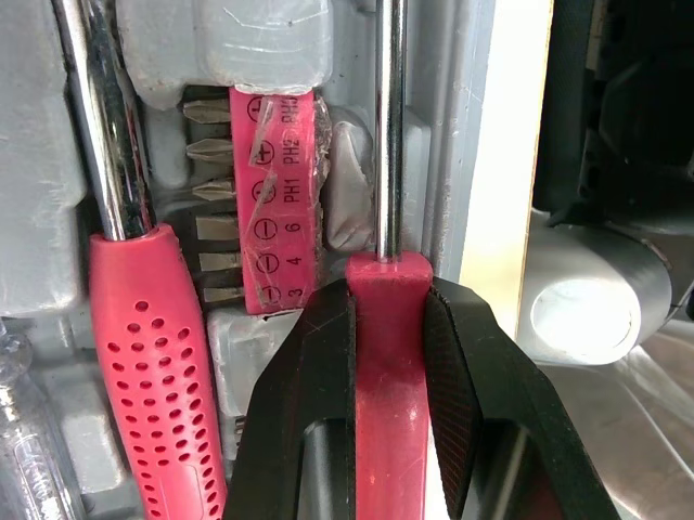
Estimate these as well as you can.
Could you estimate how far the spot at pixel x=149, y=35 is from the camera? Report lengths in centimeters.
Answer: 7.1 cm.
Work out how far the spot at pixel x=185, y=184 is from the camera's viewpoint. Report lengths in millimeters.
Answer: 86 mm.
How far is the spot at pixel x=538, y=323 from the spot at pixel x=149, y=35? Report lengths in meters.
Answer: 0.234 m.
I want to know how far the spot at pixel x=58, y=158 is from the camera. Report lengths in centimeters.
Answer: 7.3 cm.
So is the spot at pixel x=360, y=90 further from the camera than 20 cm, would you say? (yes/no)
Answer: No.
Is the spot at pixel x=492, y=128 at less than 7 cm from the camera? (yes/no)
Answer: No.
